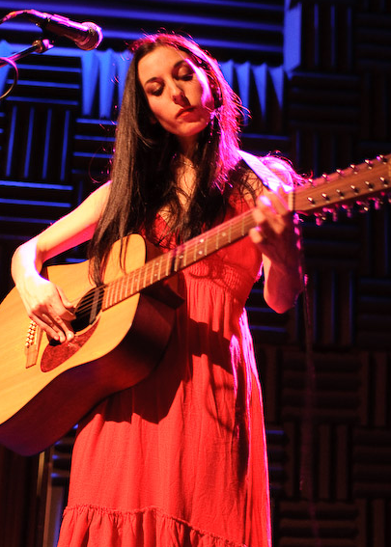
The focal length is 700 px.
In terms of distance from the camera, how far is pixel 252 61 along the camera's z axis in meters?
3.95

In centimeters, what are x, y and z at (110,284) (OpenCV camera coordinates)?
(-24, 3, 195)

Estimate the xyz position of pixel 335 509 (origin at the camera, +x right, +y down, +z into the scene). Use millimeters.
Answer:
(677, 1143, 3397)

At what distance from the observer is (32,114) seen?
368 centimetres

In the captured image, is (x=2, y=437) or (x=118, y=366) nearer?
(x=118, y=366)

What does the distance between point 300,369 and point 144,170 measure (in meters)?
1.81

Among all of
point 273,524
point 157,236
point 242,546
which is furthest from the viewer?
point 273,524

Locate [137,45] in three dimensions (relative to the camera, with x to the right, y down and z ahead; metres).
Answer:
(-0.18, -0.71, 2.20)

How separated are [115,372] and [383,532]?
223 centimetres

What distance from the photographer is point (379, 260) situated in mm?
3698

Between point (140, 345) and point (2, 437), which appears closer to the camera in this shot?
point (140, 345)

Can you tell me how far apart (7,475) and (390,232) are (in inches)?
90.2

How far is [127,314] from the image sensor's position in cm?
176

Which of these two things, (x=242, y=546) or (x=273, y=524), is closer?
(x=242, y=546)

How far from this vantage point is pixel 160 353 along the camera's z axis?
1.73 meters

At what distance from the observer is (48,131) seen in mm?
3663

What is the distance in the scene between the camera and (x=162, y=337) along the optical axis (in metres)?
1.74

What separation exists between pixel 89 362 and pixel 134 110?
0.80 metres

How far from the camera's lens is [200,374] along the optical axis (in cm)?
173

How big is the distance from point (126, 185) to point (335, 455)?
80.7 inches

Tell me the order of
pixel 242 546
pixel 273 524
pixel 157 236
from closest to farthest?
pixel 242 546
pixel 157 236
pixel 273 524

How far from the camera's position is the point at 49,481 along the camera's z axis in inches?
128

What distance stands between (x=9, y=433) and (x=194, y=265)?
2.56 feet
